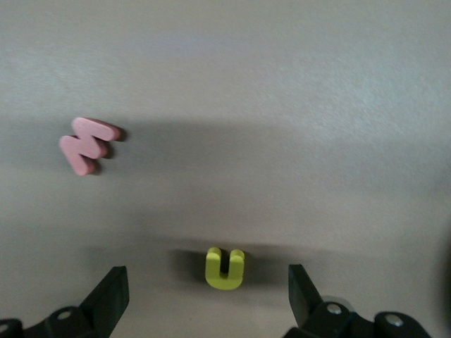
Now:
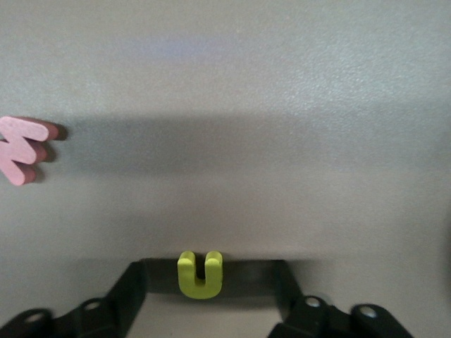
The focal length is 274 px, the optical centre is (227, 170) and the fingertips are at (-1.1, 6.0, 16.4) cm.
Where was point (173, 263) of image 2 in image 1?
[198, 254]
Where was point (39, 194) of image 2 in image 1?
[94, 184]
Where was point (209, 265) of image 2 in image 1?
[233, 261]
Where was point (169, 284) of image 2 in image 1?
[191, 273]
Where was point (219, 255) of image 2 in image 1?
[242, 253]
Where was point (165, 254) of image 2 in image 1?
[187, 245]
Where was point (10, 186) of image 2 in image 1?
[73, 175]
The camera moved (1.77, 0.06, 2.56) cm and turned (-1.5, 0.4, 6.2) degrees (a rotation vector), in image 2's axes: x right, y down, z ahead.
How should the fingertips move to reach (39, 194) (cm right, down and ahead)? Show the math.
Same point in image 1: (94, 184)
Lens distortion: small
Without the rotation = (94, 184) rotated by (1.5, -0.4, -6.2) degrees = (94, 191)
Shift in x = 94 - 39 = 55 px
Pixels from centre = 94 - 227 = -133 px
Depth = (focal length × move right - pixels from centre × move ahead) / shift = (274 × 1.77 - (-133) × 2.56) / 55 = (484.98 - (-340.48)) / 55 = 825.46 / 55 = 15.0 cm
Right of the camera = (x - centre x) × depth / focal length = (39 - 227) × 15.0 / 274 = -10.3 cm
Down from the camera = (y - centre y) × depth / focal length = (194 - 170) × 15.0 / 274 = 1.3 cm
From the fingertips = (right, down, depth) - fingertips = (-10.3, 1.3, 15.0) - (-1.1, 6.0, 16.4) = (-9.2, -4.7, -1.4) cm
Would closing now pinch that exact spot? no
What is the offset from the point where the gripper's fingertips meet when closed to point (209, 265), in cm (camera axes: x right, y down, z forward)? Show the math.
Same point in image 1: (233, 261)
Lens distortion: small
Without the rotation = (233, 261) rotated by (1.5, -0.4, -6.2) degrees = (240, 252)
Shift in x = 240 - 209 = 31 px
Pixels from centre = 240 - 227 = 13 px
Depth = (focal length × move right - pixels from centre × move ahead) / shift = (274 × 1.77 - 13 × 2.56) / 31 = (484.98 - 33.28) / 31 = 451.7 / 31 = 14.6 cm
Right of the camera = (x - centre x) × depth / focal length = (209 - 227) × 14.6 / 274 = -1.0 cm
Down from the camera = (y - centre y) × depth / focal length = (265 - 170) × 14.6 / 274 = 5.1 cm
From the fingertips = (right, down, depth) - fingertips = (-1.0, 5.1, 14.6) - (-1.1, 6.0, 16.4) = (0.1, -0.9, -1.8) cm
Would closing now pinch that exact spot? maybe
